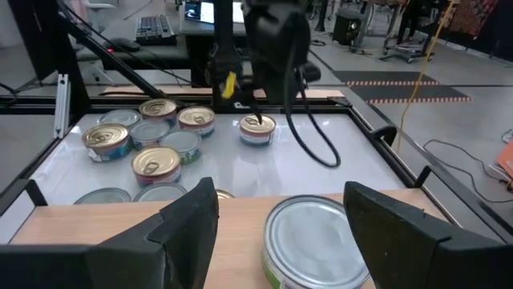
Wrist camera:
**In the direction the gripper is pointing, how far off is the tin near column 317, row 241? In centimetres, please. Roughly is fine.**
6

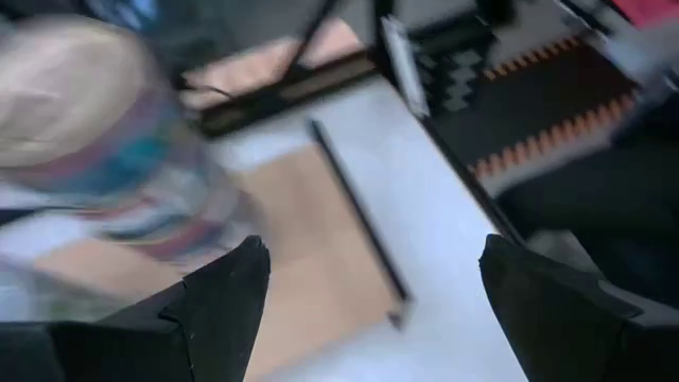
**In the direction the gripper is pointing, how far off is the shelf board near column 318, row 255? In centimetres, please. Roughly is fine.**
18

